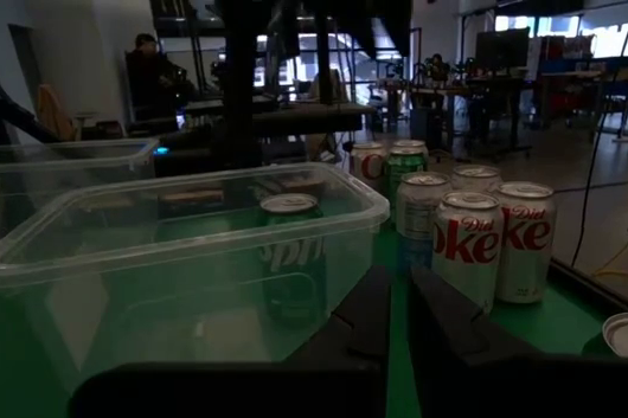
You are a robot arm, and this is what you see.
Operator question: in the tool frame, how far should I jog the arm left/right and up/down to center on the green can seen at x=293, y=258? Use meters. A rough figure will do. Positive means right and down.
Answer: [-0.05, 0.07]
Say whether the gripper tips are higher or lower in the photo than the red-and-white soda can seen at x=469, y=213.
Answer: lower
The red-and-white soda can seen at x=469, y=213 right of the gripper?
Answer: yes
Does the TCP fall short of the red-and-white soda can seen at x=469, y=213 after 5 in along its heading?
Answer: yes
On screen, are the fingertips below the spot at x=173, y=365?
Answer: no
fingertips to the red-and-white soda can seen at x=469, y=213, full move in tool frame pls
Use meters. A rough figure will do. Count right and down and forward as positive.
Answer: [0.10, 0.07, 0.23]
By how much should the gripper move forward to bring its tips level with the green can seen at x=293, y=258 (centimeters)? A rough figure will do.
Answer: 14
